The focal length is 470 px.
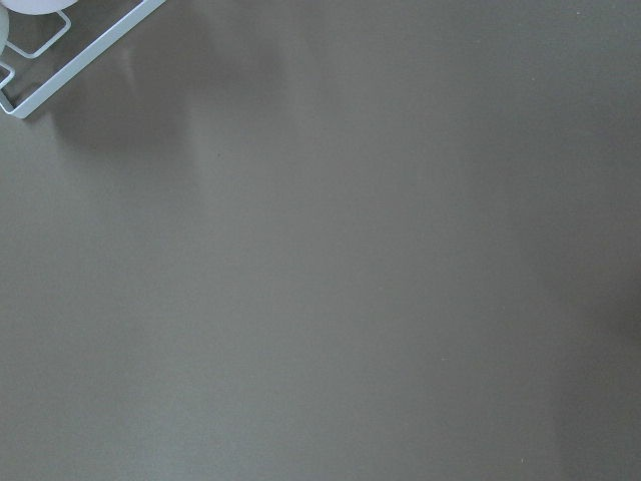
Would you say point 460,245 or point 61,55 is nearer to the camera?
point 460,245

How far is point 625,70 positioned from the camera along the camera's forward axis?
33.3 cm

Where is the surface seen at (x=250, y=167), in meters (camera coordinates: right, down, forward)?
(-0.054, -0.058, 0.358)

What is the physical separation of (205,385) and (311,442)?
91 mm

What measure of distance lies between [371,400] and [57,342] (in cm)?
25.0

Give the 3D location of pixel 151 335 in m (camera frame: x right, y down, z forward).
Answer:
(-0.132, 0.072, 0.362)

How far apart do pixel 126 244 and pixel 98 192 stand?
0.047 metres

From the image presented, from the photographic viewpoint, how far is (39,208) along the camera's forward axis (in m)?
0.373

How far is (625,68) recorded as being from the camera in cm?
33.3

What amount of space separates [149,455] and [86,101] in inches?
11.14

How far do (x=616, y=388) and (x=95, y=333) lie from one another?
15.37 inches

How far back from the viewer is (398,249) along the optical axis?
346 millimetres

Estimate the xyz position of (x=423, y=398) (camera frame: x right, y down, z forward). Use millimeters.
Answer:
(75, 114, 342)

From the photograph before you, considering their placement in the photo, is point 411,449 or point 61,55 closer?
point 411,449

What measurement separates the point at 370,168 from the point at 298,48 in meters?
0.107

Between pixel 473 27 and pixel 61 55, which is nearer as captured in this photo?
pixel 473 27

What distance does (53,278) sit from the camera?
37.1 centimetres

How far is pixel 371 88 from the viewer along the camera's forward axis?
35.0cm

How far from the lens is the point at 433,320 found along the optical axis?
0.342 m

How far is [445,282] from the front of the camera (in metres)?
0.342

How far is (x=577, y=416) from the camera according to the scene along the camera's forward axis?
0.332 meters
